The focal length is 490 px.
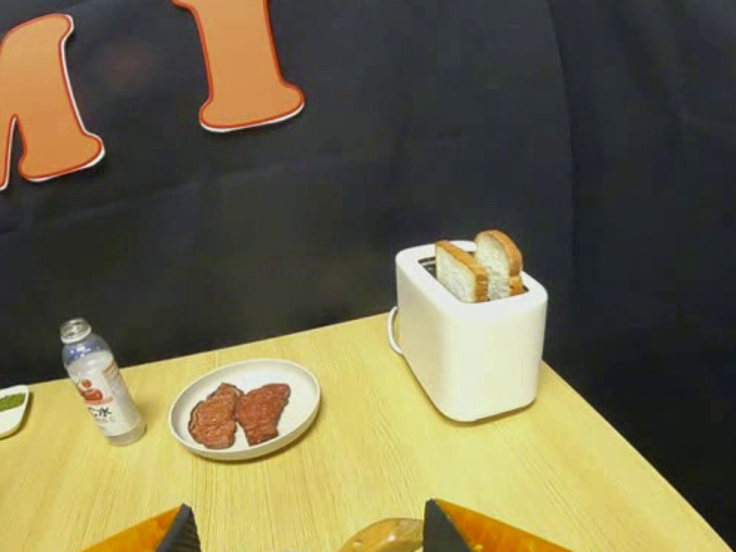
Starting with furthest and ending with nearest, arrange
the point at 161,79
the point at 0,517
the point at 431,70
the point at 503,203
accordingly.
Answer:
the point at 503,203 → the point at 431,70 → the point at 161,79 → the point at 0,517

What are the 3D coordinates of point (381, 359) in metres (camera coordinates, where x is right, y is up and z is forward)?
(0.021, -0.137, 0.689)

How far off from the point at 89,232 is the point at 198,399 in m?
0.36

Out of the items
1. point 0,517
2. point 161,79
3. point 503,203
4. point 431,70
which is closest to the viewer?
point 0,517

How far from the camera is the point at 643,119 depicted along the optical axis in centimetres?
63.4

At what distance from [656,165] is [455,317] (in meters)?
0.48

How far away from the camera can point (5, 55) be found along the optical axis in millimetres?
516

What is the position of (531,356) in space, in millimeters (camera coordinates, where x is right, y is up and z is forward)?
(180, -95, 492)

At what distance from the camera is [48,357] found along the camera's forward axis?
0.74 metres

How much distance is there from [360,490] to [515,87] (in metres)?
0.75

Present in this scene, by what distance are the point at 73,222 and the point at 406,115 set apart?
0.58 meters

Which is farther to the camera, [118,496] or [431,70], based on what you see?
[431,70]

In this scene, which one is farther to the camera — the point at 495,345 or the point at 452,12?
the point at 452,12

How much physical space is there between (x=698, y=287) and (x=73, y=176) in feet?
3.28

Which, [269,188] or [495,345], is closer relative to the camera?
[495,345]

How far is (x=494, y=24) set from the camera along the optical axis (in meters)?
0.71

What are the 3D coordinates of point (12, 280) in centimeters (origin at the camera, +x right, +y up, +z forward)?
(-61.4, 0.0, 66.5)

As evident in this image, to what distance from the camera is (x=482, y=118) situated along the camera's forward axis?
30.44 inches

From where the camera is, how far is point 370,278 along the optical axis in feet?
2.76

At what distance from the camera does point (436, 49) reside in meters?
0.71

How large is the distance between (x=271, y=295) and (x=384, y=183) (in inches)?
11.34

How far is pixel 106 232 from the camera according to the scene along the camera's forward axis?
0.69m

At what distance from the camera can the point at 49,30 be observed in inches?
20.72
